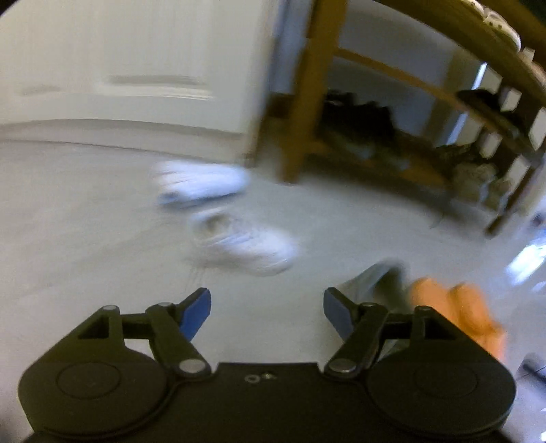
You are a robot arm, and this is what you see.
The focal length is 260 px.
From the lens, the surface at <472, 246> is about 47.3 cm away.
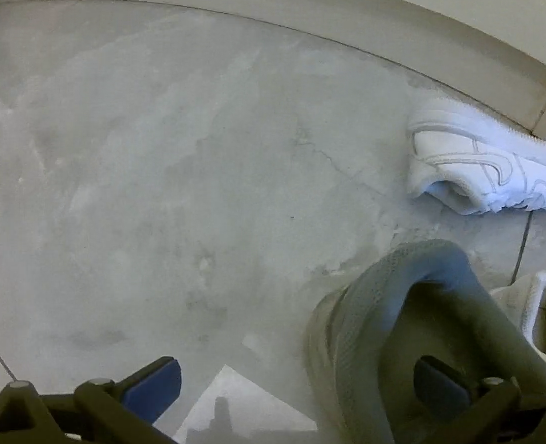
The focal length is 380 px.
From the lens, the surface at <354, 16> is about 32.2 cm away.
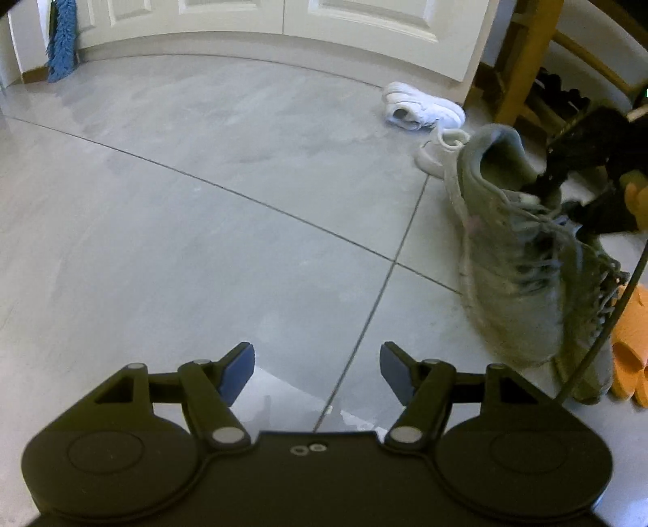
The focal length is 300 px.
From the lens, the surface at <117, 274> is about 26.6 cm away.
